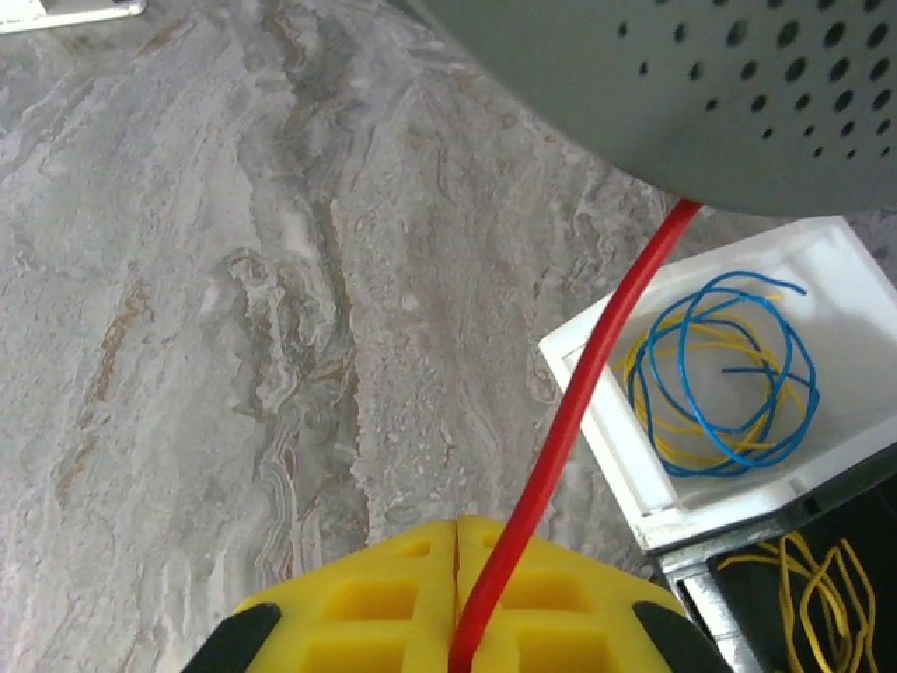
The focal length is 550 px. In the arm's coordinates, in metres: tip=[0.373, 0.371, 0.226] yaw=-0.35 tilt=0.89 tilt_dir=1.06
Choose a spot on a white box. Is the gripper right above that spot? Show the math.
White box: pixel (845, 321)
Spot straight below the gripper: (456, 544)
Gap right in the picture ≈ 0.260 m
Gap up in the picture ≈ 0.130 m
Picture right, in the arm's axes = (cos(yaw), sin(yaw)) = (cos(-0.35), sin(-0.35)) = (0.939, -0.343)
Picture up, in the arm's axes = (-sin(yaw), cos(yaw)) = (0.343, 0.939)
Move = gap right · picture right + gap up · picture up = 0.260 · (0.939, -0.343) + 0.130 · (0.343, 0.939) = (0.289, 0.033) m
New position = tip + move = (0.373, 0.371) + (0.289, 0.033) = (0.662, 0.404) m
Length of the move = √(0.289² + 0.033²) = 0.291 m
Lined up (within 0.02 m)? 0.291 ≥ 0.02, so no
